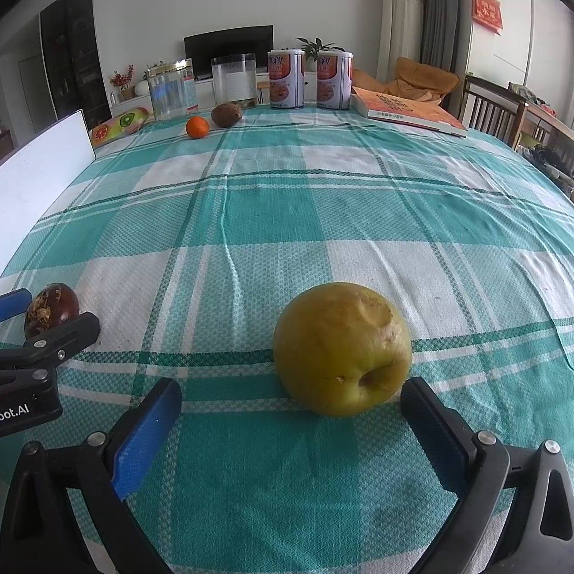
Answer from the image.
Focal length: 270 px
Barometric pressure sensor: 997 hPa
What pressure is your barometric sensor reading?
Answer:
997 hPa
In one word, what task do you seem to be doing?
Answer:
Grasping
Tell me if the yellow-green apple near x=343, y=349 is wider than 20 mm.
Answer:
yes
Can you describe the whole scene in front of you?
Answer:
I'm looking along a table covered with a teal and white checked cloth, with a fruit close to my open gripper and a dark round item off to the left near another gripper. At the far end are a small orange fruit, a brown roundish item, clear containers, two matching red and white cans and a book. Beyond the table there's a room with a dark screen, a curtain and wooden chairs.
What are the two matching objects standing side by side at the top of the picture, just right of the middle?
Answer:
Two red and white cans
